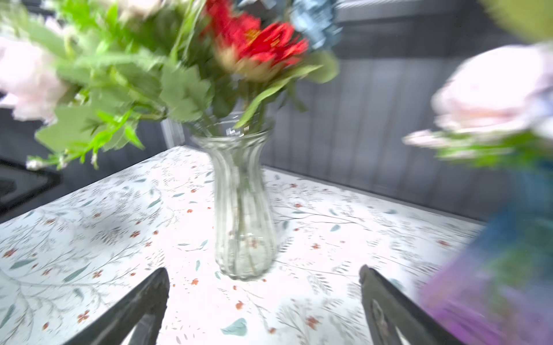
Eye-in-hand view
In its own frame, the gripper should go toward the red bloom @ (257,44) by 5 millimeters left and 100 millimeters up.
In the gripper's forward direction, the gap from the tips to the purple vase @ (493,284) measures 46 millimeters.
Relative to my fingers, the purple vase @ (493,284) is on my right.
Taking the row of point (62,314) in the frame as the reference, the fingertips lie above it.
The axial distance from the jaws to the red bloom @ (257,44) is 114 millimeters.
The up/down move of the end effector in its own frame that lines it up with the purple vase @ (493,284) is 76 millimeters down.
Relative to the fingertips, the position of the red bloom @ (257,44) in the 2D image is higher.
